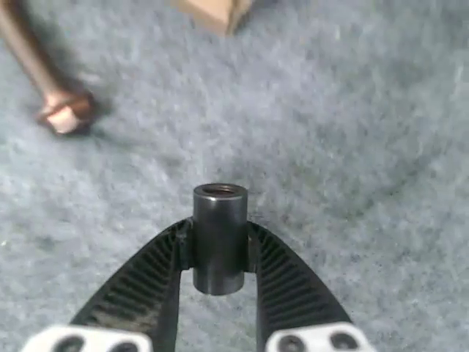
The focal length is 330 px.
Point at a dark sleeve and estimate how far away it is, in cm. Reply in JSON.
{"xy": [218, 236], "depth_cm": 11.0}
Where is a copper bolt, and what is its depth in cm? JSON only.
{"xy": [64, 113], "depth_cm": 11.3}
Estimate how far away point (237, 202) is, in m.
0.108
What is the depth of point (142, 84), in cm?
12.4
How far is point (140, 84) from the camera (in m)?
0.124
